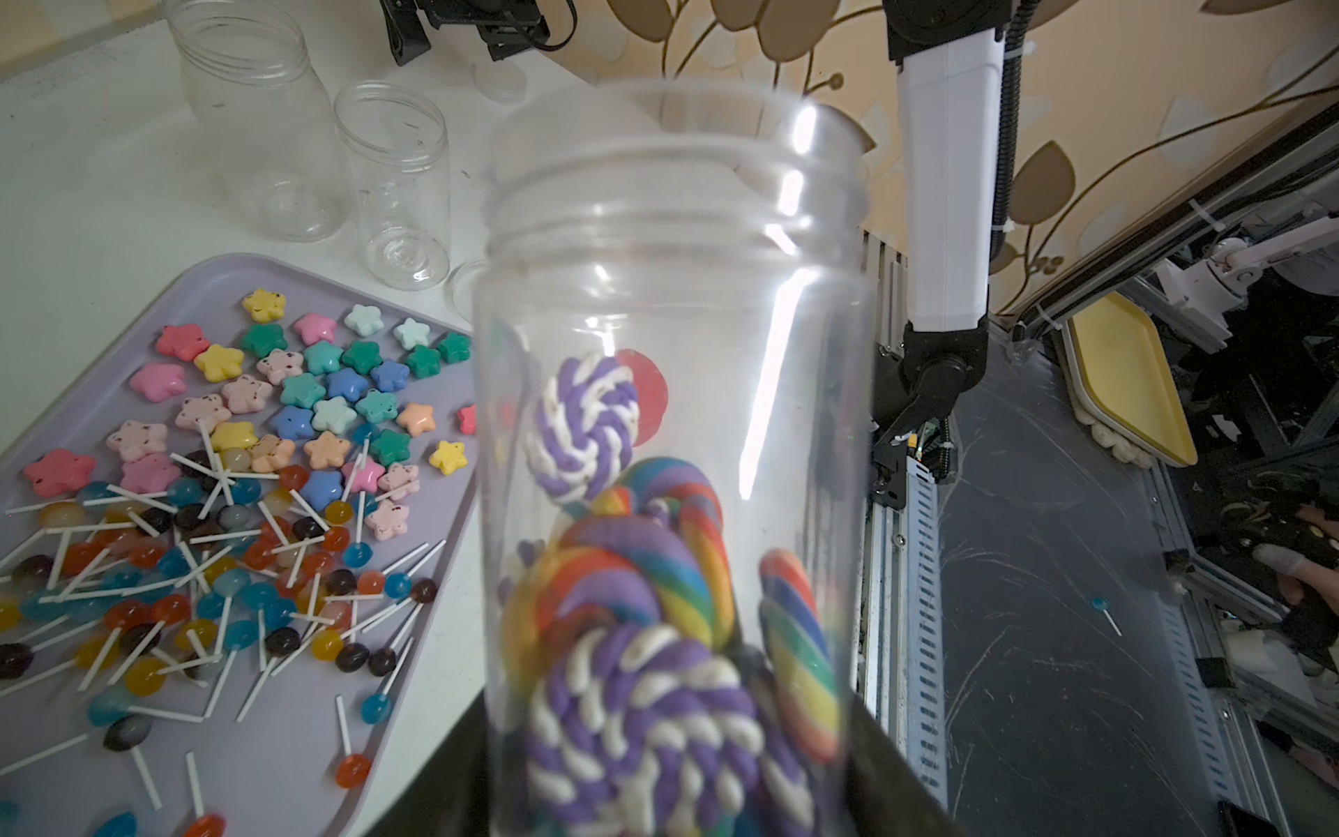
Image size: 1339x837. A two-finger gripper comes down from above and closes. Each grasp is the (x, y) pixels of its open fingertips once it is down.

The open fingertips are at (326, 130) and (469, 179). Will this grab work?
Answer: Yes

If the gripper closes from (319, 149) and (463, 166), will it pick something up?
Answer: Yes

